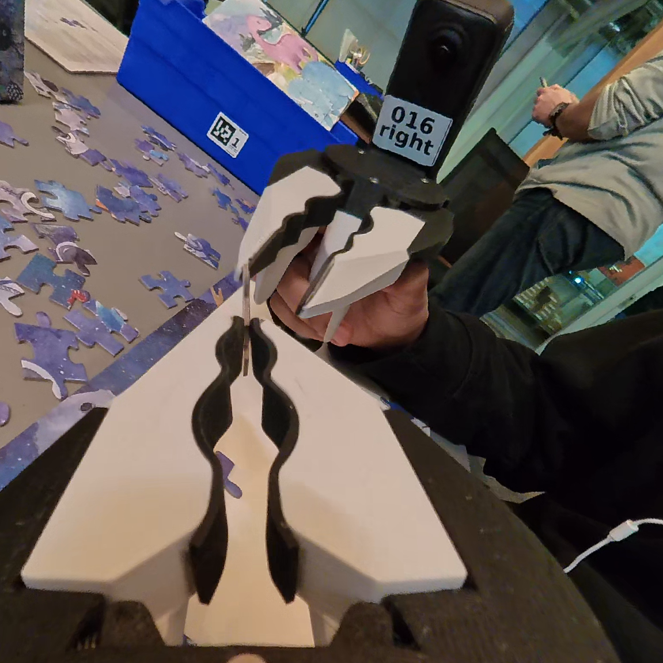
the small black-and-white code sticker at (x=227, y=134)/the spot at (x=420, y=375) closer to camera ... The spot at (x=420, y=375).
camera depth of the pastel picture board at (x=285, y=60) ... 27 in.
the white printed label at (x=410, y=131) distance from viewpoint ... 11 in.
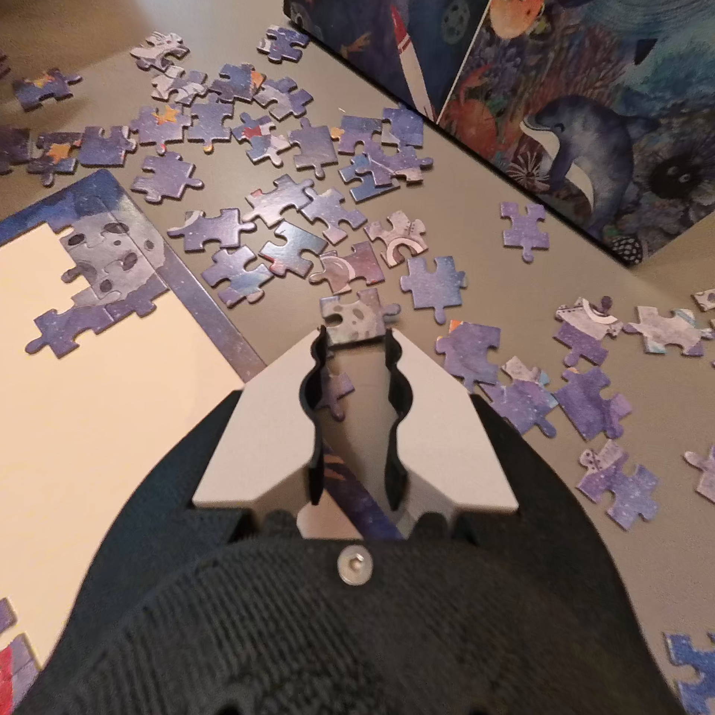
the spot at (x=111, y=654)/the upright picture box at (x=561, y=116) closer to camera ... The spot at (x=111, y=654).
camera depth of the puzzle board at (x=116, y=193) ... 7 in.
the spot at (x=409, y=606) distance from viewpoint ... 2 in.
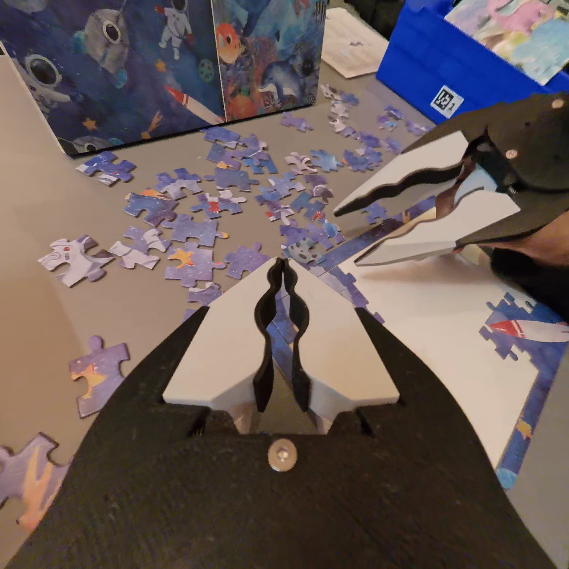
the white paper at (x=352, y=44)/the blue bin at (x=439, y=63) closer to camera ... The blue bin.
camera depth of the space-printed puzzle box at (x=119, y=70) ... 7 in.
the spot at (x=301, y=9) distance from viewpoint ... 10 in.
